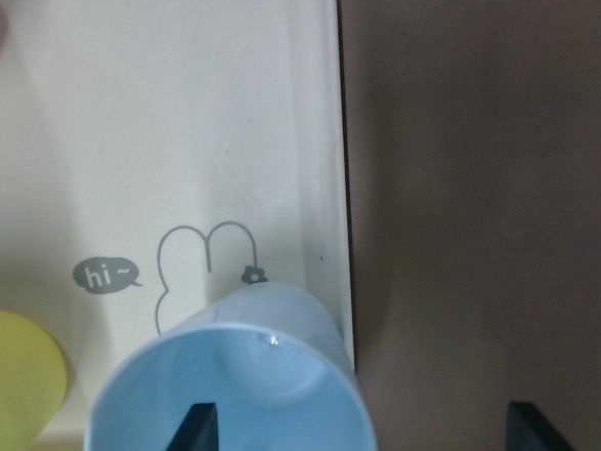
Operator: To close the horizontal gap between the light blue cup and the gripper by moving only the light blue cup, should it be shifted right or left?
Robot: right
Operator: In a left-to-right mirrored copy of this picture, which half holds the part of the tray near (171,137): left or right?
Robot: right
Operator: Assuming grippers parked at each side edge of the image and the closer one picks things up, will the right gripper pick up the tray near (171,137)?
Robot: no
